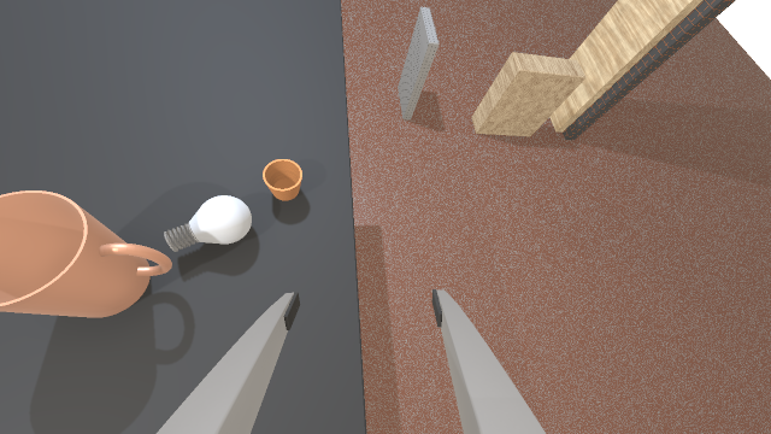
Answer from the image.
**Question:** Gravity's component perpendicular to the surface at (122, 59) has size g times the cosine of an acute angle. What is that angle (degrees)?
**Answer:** Approximately 0°

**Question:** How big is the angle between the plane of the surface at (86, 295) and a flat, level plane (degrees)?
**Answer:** Approximately 86°

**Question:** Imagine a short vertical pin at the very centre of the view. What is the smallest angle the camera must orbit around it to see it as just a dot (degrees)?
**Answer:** Approximately 28°

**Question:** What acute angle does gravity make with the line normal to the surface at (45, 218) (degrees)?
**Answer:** Approximately 86°

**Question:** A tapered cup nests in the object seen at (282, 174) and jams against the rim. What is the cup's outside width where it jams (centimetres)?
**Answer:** Approximately 4 centimeters

